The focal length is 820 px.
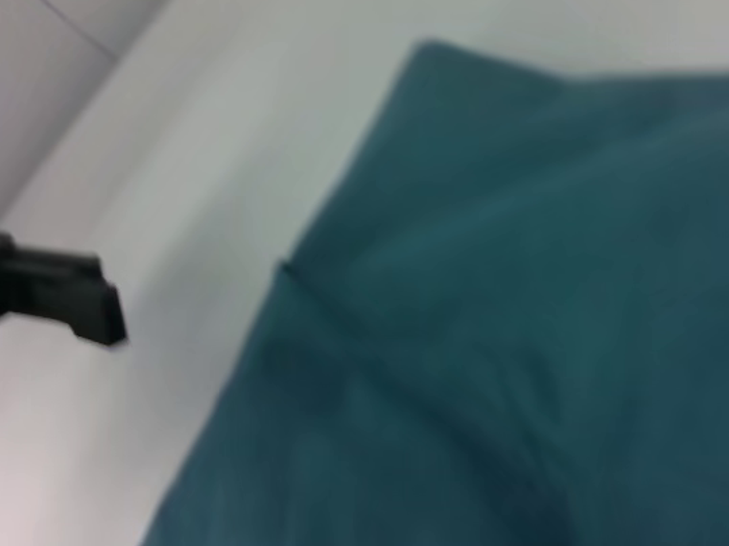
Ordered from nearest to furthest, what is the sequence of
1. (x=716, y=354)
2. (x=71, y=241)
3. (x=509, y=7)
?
1. (x=716, y=354)
2. (x=509, y=7)
3. (x=71, y=241)

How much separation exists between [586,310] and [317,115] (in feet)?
0.85

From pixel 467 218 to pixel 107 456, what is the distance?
0.23 metres

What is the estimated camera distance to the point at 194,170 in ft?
1.79

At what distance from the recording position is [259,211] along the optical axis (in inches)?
18.12

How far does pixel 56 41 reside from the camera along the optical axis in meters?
0.79

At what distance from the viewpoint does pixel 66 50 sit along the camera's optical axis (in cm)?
79.8

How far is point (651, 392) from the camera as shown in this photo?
0.760 feet

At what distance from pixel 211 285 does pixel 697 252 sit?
0.898 feet

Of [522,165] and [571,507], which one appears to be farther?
[522,165]

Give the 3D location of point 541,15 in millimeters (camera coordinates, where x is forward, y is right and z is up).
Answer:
(385, 84, 122)

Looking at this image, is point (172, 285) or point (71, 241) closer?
point (172, 285)

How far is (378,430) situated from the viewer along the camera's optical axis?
29.3 centimetres

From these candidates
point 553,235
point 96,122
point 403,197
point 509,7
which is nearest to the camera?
point 553,235

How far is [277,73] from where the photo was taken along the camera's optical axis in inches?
21.43

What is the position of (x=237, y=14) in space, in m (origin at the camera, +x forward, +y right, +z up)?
(0.658, -0.101, 0.206)

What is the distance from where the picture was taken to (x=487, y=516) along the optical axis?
0.24 meters

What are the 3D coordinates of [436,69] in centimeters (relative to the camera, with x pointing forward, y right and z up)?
(39.1, 3.4, 9.8)

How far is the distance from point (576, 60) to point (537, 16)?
0.05 m

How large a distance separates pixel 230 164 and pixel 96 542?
0.770 feet

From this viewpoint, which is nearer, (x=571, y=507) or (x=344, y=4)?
(x=571, y=507)

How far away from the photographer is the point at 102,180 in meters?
0.65

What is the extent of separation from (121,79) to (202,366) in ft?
1.42
